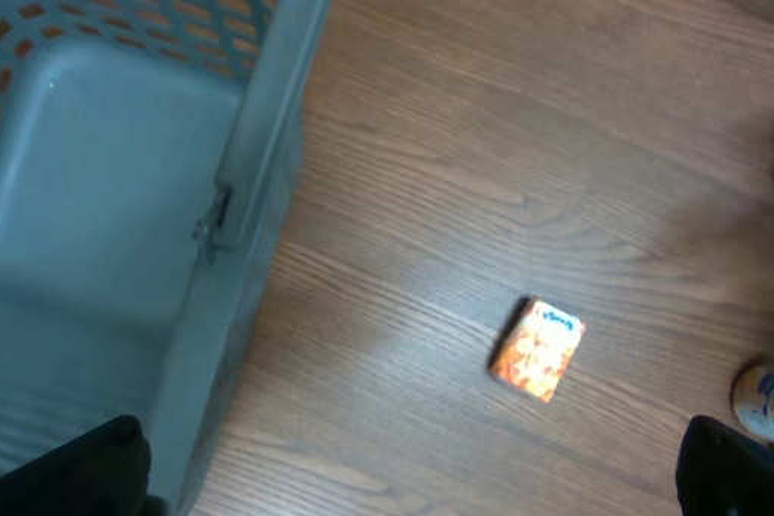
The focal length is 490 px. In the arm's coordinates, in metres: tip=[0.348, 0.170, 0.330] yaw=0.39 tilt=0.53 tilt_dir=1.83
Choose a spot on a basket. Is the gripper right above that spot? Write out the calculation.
Basket: at (104, 110)
Going straight down, the gripper lands at: (360, 336)
Error right in the picture ≈ -0.217 m
Error up in the picture ≈ 0.187 m
Picture right, in the arm's axes = (cos(yaw), sin(yaw)) = (cos(0.39), sin(0.39)) = (0.925, 0.380)
Picture up, in the arm's axes = (-sin(yaw), cos(yaw)) = (-0.380, 0.925)
Move = error right · picture right + error up · picture up = -0.217 · (0.925, 0.380) + 0.187 · (-0.380, 0.925) = (-0.272, 0.091) m
Target = tip + move = (0.348, 0.170) + (-0.272, 0.091) = (0.076, 0.261) m
Length of the move = √((-0.272)² + 0.091²) = 0.287 m
Lined up (within 0.02 m)? 0.287 ≥ 0.02, so no
